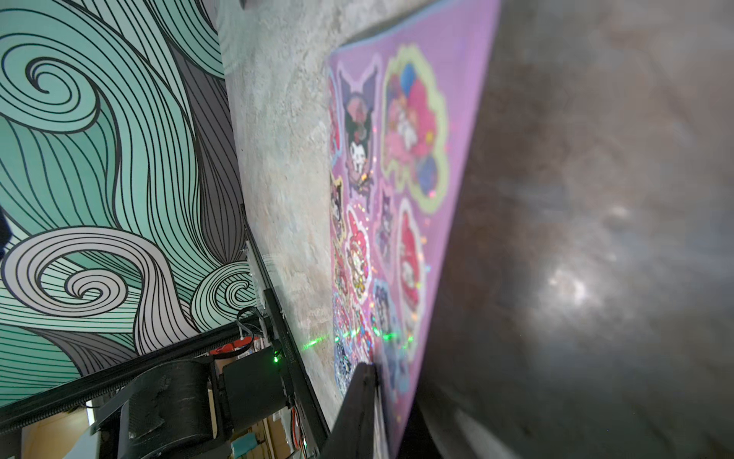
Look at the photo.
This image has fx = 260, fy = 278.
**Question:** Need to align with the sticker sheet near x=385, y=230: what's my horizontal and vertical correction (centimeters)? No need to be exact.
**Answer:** right: 0 centimetres, then up: 5 centimetres

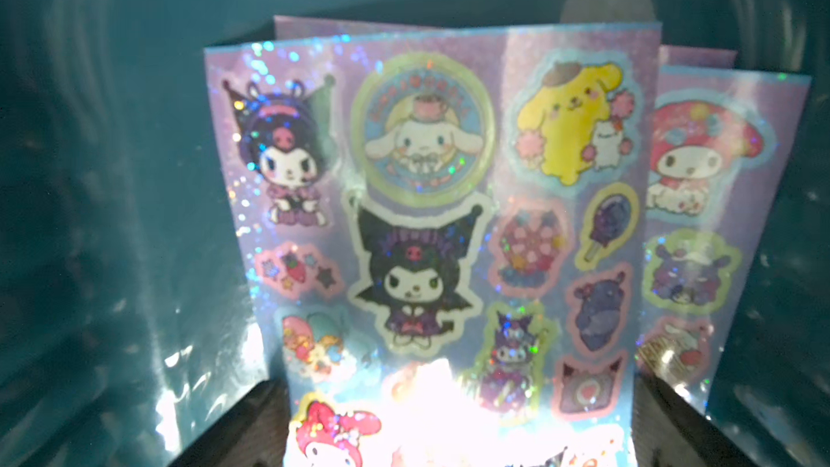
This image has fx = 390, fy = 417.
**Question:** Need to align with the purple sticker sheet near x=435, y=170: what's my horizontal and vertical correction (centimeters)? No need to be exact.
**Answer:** left: 0 centimetres, then up: 5 centimetres

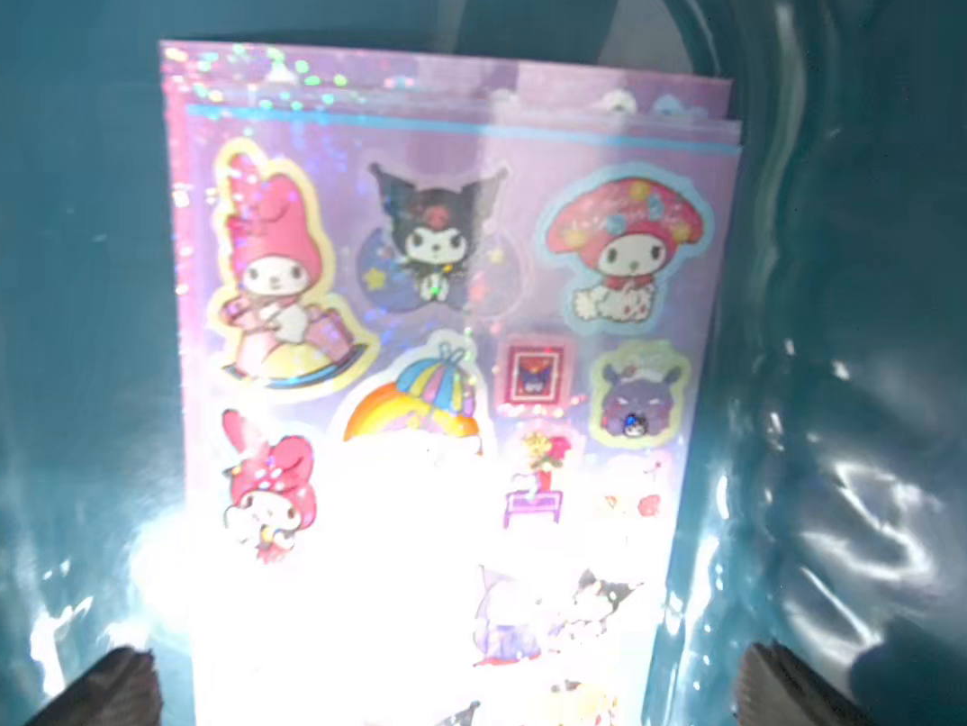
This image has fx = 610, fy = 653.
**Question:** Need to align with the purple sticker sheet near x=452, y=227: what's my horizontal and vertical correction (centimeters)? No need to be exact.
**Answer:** right: 0 centimetres, then up: 6 centimetres

